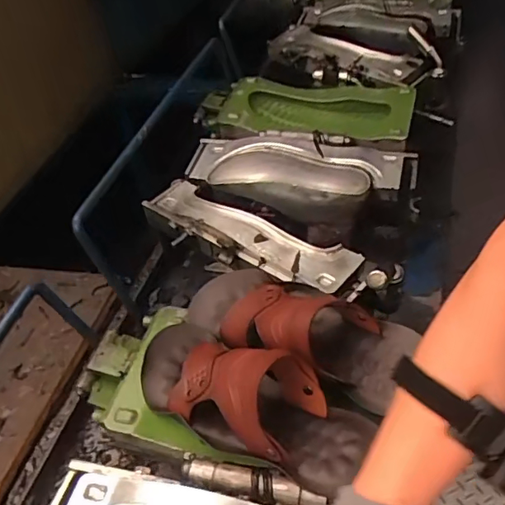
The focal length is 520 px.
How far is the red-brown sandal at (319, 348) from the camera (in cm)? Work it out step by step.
Edges: (192, 299), (394, 393)
True size ~ 24.3 cm
Apparent size = sqrt((394 - 192)**2 + (393 - 299)**2) = 223 px
Depth = focal length * true size / apparent size = 520 * 24.3 / 223 = 56.7 cm
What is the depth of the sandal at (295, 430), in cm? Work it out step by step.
Edges: (146, 349), (361, 466)
True size ~ 24.2 cm
Apparent size = sqrt((361 - 146)**2 + (466 - 349)**2) = 245 px
Depth = focal length * true size / apparent size = 520 * 24.2 / 245 = 51.4 cm
